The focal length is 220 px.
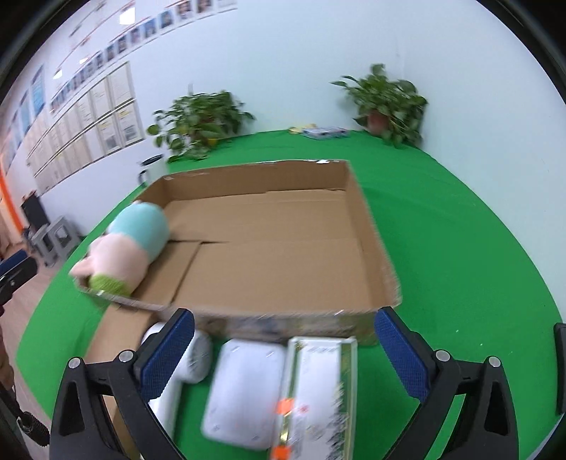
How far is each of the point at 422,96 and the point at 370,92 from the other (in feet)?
0.77

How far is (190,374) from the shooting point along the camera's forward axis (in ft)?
0.51

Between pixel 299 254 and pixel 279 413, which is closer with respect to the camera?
pixel 279 413

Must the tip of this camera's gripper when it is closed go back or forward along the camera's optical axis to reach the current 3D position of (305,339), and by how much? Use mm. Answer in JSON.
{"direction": "forward", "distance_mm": 48}

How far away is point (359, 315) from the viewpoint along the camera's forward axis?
0.15 meters

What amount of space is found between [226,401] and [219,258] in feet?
0.66

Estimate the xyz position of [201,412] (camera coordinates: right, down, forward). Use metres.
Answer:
(-0.077, 0.154, 0.146)

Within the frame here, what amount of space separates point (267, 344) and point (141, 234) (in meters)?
0.23

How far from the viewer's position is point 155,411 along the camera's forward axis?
0.405 ft

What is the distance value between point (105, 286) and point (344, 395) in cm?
28.5

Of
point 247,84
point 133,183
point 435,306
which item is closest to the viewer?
point 435,306

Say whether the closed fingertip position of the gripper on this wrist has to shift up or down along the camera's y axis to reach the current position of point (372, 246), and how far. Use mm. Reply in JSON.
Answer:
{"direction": "up", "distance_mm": 36}

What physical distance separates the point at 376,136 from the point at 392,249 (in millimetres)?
800

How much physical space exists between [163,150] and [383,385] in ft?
5.12

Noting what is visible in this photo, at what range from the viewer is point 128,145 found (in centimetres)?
116.4

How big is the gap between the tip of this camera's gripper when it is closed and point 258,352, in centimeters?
8.7

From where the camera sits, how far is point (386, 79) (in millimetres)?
653

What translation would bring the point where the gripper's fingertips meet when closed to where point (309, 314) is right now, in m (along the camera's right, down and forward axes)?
(0.018, 0.015, 0.029)

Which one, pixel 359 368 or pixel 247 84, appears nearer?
pixel 359 368

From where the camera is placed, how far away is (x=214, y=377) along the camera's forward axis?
0.17 meters

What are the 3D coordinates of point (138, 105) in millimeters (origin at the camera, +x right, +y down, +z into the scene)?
(-978, -942, 976)

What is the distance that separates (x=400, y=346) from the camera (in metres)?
0.08

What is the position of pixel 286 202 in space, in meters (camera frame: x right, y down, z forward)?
(0.003, -0.080, 0.392)

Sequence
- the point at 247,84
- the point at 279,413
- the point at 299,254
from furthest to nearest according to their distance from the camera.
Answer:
the point at 247,84 > the point at 299,254 > the point at 279,413

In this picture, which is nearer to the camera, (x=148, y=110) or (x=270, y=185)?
(x=270, y=185)

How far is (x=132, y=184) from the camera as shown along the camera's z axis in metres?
1.36

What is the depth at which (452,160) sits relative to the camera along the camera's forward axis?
535 millimetres
